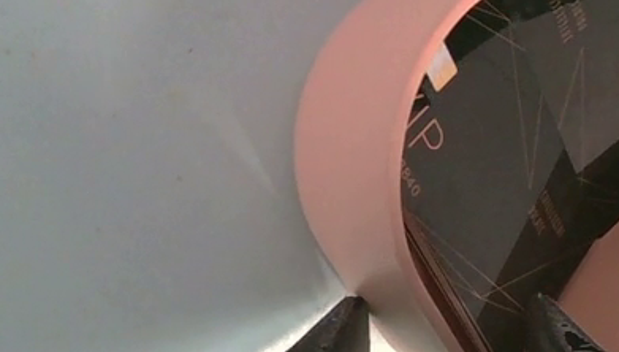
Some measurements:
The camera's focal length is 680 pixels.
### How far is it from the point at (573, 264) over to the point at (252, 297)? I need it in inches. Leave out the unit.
3.3

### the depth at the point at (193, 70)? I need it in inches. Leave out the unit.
5.3

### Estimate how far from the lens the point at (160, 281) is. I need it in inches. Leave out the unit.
5.4

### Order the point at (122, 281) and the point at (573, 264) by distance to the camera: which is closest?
point at (122, 281)

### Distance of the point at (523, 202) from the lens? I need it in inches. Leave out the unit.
6.3

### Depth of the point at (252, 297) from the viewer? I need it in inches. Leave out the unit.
5.8

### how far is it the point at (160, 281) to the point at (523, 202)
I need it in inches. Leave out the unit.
3.3

